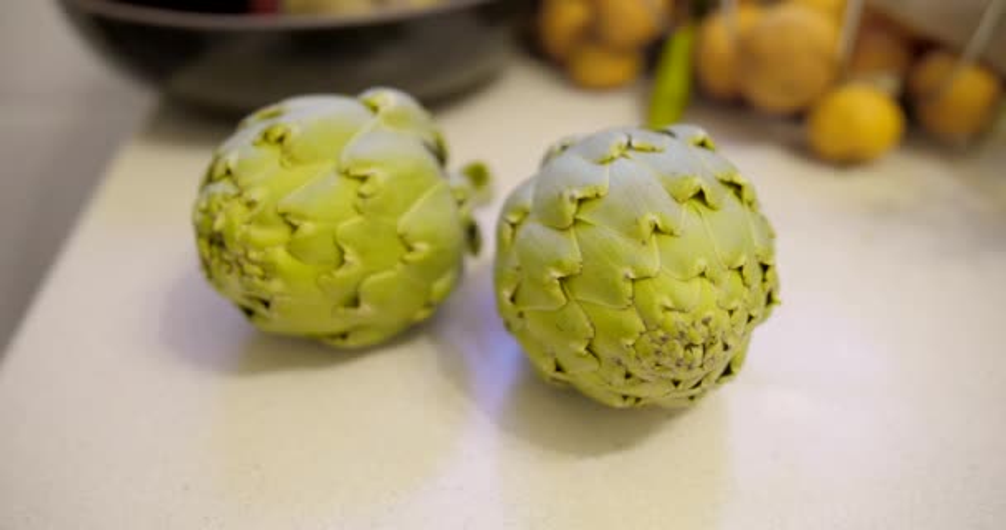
Q1. Checking: how far is the green artichoke near (336,216) from my camera right now? Report lengths in centimeters. Just the number.
A1. 46.4

Q2. Pixel (854,219) and pixel (598,343): which is further from the camera?
A2. pixel (854,219)

Q3. How far off is pixel (733,285) from whoever took this picture? Report lengths in centimeters. Just the number.
A3. 43.4

